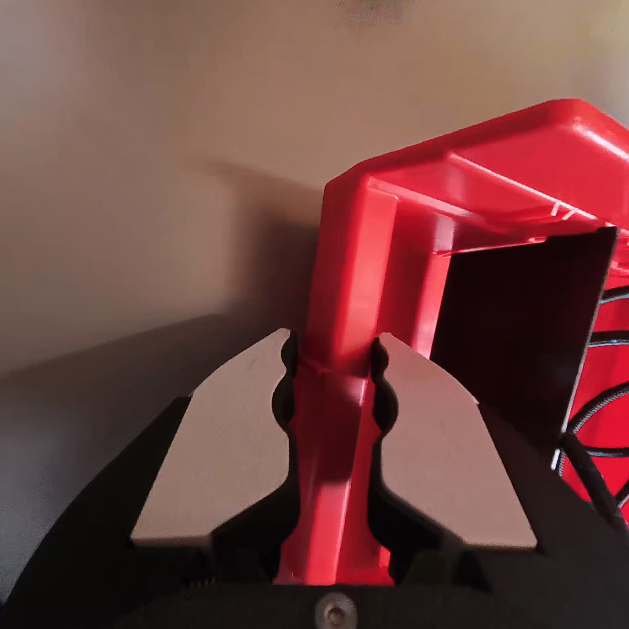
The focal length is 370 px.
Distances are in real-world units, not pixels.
> need distance point 224,515 to point 187,498
0.9cm
> Distance of point 17,455 from the lens?
13.0cm
> Compute the depth of point 498,371 in camera coordinates.
14.8cm
> Could you estimate how far point 626,240 is from the camera?
13.0cm
> What is the Euclidean distance between point 626,240 and point 196,53?
16.6cm
> Determine whether point 224,515 is located at a distance greater than 10cm from the camera. True or false?
false
